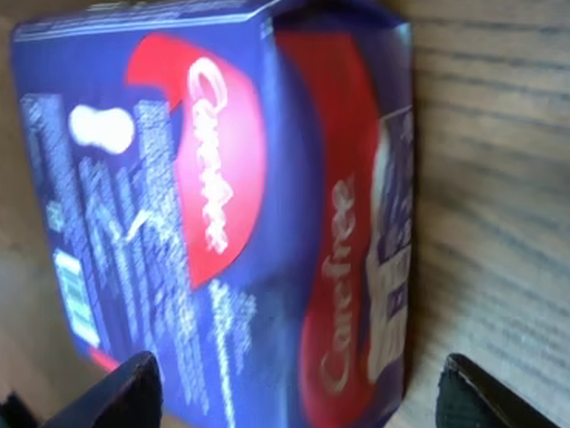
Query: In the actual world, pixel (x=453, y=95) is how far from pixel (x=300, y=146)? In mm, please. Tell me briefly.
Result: I get 50 mm.
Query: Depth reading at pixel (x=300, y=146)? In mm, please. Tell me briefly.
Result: Roughly 99 mm.
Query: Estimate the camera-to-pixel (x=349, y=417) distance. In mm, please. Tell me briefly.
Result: About 129 mm from the camera.
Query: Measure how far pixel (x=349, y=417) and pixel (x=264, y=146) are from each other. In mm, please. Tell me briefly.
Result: Straight line: 75 mm.
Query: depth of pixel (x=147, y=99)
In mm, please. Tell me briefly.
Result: Roughly 114 mm.
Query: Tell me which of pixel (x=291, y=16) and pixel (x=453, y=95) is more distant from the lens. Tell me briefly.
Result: Pixel (x=453, y=95), I'd say.
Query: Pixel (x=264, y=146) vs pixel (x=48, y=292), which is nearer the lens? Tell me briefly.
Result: Closer: pixel (x=264, y=146)
